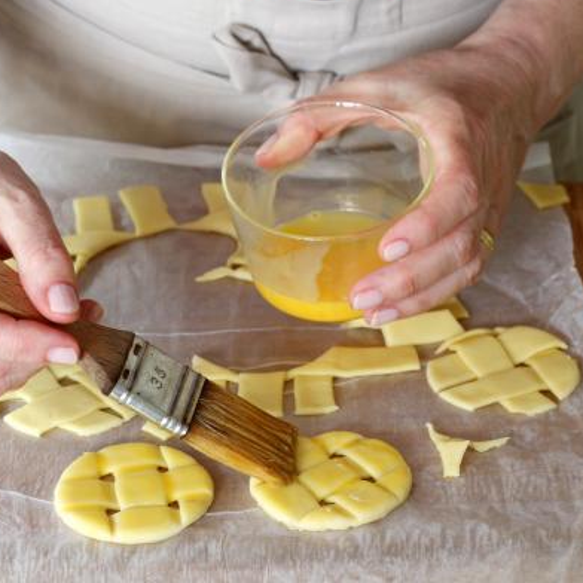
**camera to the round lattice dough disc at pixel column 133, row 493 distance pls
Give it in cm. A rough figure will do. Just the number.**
71

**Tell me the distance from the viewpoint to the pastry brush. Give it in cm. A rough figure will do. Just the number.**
67

